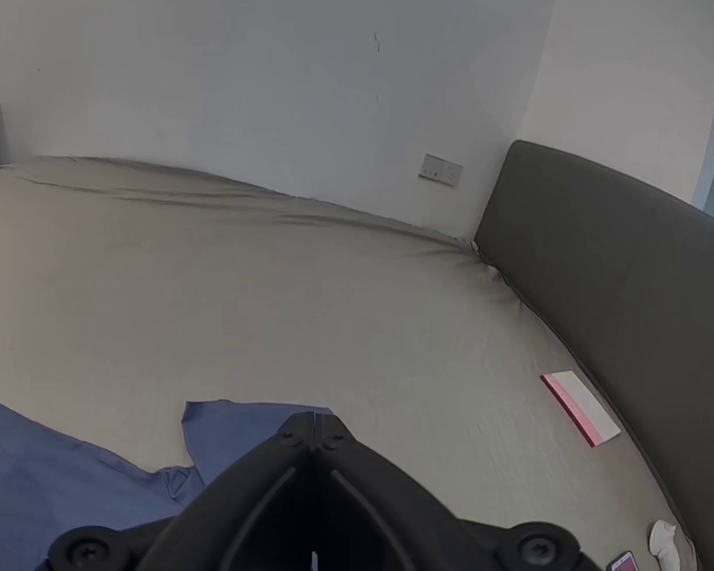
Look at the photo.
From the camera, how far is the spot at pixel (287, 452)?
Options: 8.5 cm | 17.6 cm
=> 8.5 cm
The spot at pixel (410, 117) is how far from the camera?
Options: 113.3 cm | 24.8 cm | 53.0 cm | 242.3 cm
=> 113.3 cm
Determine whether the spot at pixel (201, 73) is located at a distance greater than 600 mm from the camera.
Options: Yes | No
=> Yes
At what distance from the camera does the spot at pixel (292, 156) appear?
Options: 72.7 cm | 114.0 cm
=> 114.0 cm
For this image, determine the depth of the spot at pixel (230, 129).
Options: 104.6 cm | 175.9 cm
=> 104.6 cm
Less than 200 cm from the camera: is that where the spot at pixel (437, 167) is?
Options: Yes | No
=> Yes
